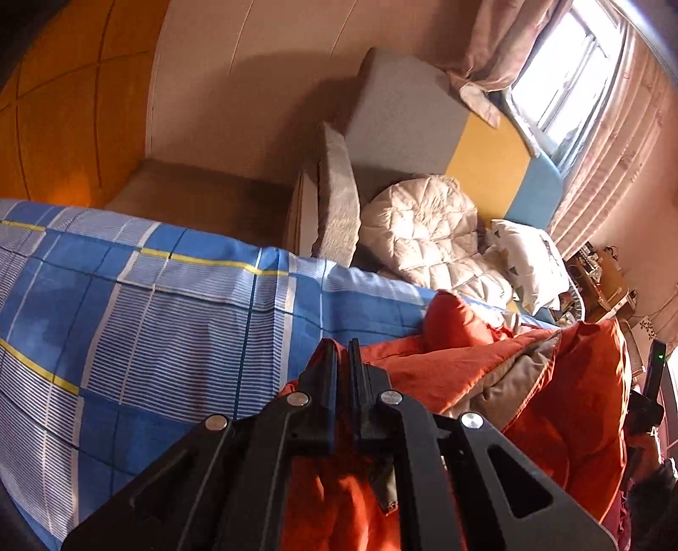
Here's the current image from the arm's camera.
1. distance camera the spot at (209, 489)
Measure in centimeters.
I'd say 4cm.
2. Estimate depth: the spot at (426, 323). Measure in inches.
Roughly 10in from the viewpoint.
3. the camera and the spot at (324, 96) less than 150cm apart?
yes
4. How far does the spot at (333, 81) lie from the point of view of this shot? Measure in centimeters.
The depth is 81cm.
